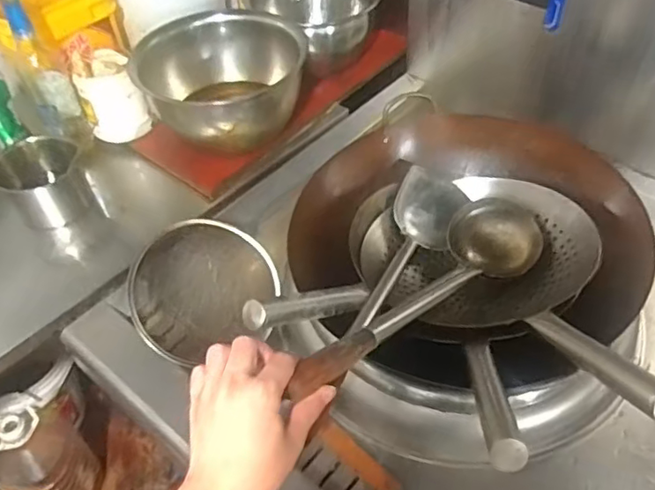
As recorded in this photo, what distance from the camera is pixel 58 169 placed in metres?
1.02

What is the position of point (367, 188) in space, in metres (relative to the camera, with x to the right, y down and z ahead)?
(0.063, -0.089, 0.927)

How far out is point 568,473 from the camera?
0.71 meters

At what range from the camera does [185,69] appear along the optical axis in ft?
3.48

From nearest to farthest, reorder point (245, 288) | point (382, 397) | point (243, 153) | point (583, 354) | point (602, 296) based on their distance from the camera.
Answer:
point (583, 354) < point (602, 296) < point (382, 397) < point (245, 288) < point (243, 153)

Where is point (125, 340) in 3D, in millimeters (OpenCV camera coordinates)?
(-288, 137, 855)

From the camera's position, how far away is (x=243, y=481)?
440mm

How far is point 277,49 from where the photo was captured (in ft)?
3.37

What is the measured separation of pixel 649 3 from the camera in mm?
862

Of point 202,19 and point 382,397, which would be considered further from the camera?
point 202,19

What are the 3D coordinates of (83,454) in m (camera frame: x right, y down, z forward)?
(-0.526, 0.453, 1.290)

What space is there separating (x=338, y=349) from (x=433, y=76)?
0.81 meters

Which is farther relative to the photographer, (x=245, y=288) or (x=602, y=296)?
(x=245, y=288)

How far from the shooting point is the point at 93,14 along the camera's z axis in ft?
3.59

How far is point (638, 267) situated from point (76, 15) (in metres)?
1.01

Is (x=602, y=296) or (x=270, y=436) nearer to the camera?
(x=270, y=436)

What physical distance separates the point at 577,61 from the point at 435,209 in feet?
1.23

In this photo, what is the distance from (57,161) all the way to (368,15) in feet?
2.08

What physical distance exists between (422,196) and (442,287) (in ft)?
0.71

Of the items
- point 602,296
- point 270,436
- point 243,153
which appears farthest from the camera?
point 243,153

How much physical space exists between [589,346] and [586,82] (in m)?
0.63

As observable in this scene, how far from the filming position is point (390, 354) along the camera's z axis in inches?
32.47

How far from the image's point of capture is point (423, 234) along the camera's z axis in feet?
3.00
